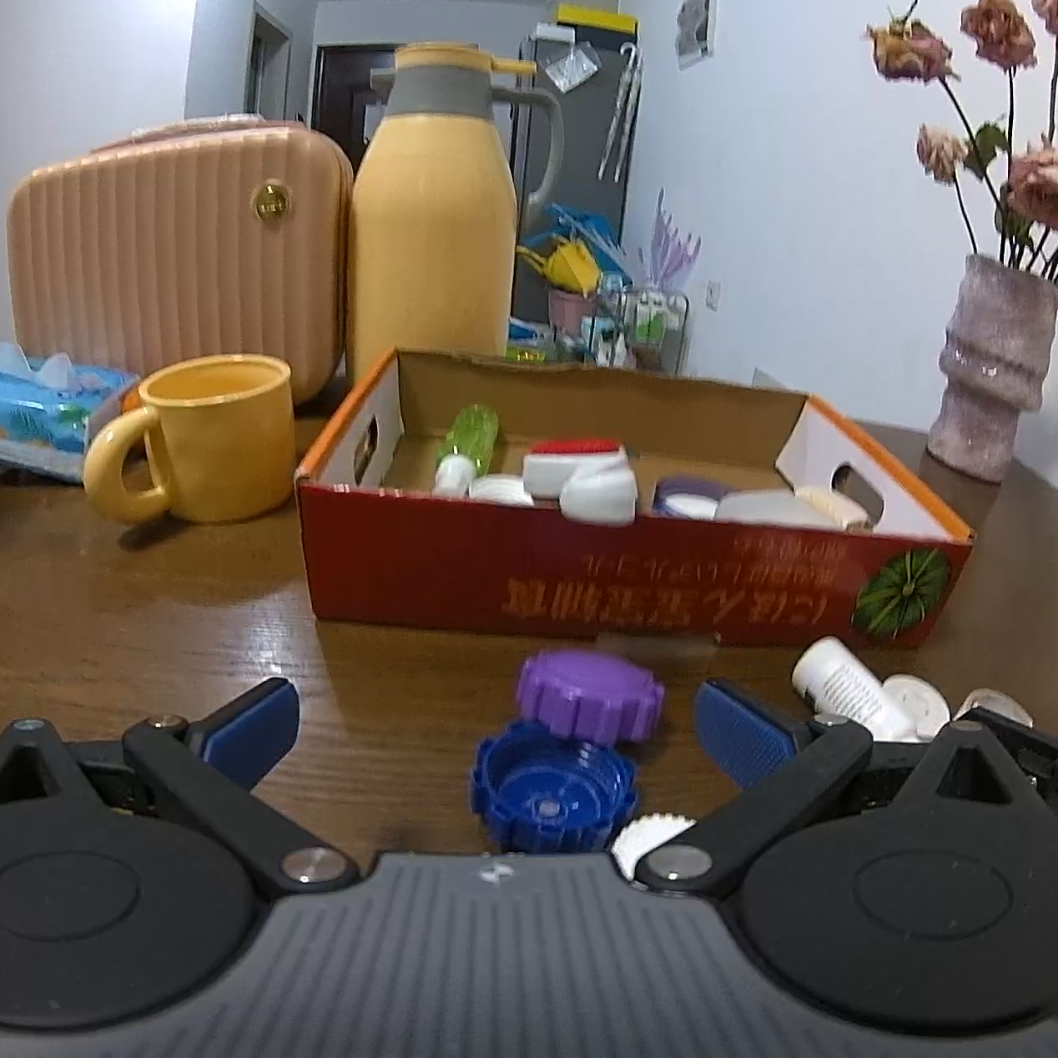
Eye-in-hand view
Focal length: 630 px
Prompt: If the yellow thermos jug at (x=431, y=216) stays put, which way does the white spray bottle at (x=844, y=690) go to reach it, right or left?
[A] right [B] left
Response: [B]

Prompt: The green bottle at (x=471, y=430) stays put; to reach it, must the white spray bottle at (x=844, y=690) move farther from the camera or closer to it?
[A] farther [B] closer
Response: [A]

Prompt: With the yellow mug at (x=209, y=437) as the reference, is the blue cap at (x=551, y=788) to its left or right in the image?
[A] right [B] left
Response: [A]

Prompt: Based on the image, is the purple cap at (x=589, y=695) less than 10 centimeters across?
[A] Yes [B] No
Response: [A]

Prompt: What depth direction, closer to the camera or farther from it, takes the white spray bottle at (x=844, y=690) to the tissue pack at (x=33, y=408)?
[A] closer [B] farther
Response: [B]

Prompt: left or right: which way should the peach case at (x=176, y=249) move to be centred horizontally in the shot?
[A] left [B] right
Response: [B]

